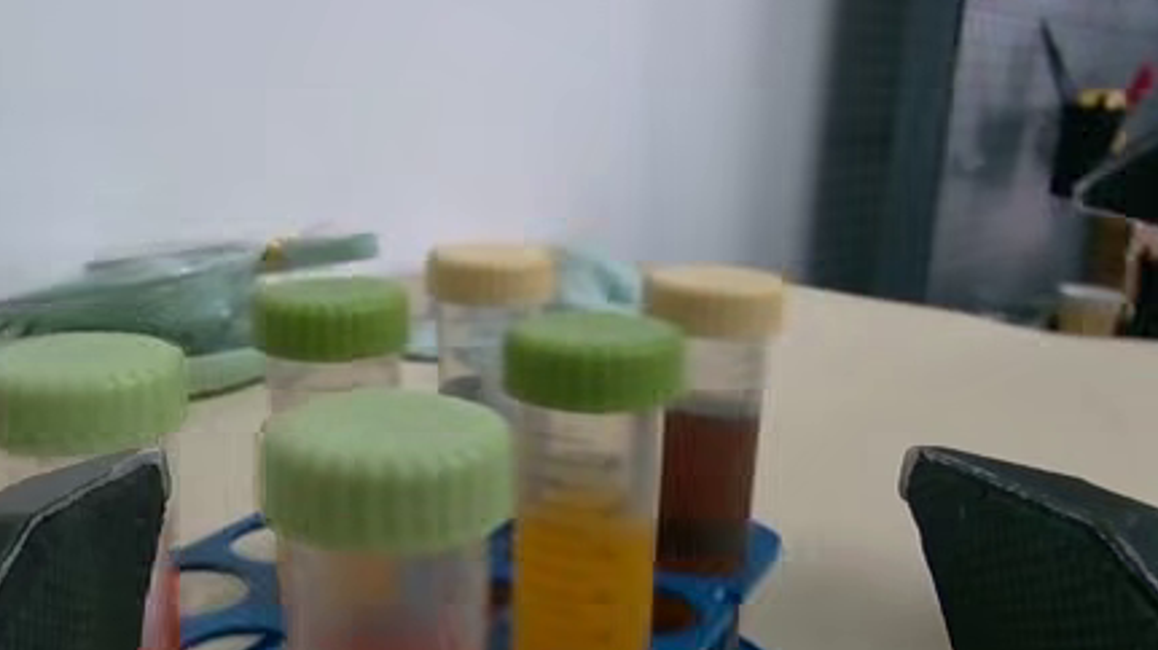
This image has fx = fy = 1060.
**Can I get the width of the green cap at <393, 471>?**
About 3.3 cm.

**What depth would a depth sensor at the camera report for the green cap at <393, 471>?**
About 13.3 cm.

